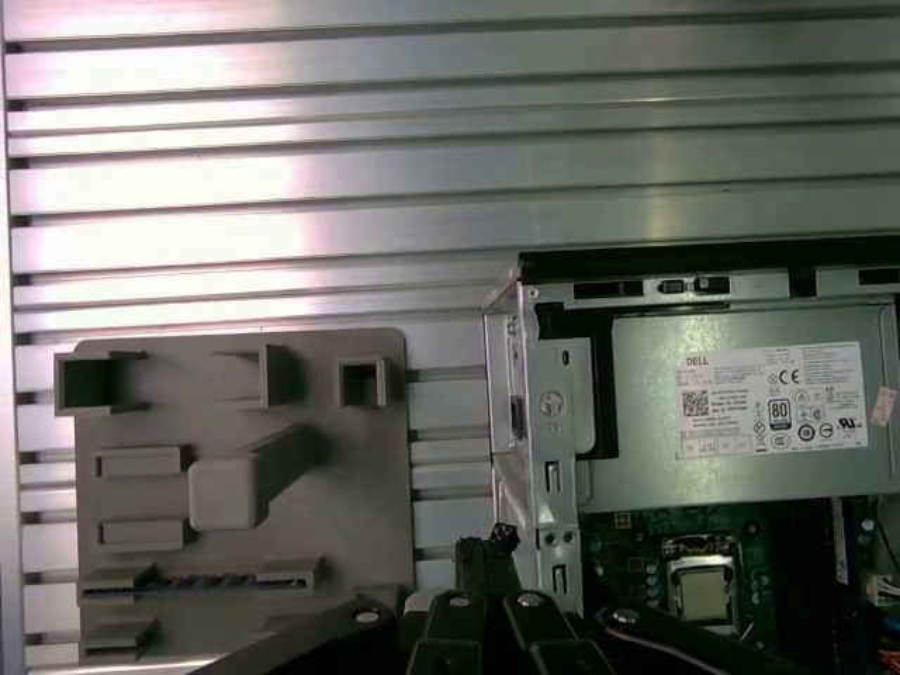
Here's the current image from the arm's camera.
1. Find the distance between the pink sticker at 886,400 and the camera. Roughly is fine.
About 221 mm
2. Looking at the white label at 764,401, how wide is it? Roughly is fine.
About 42 mm
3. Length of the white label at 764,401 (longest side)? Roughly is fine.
About 75 mm
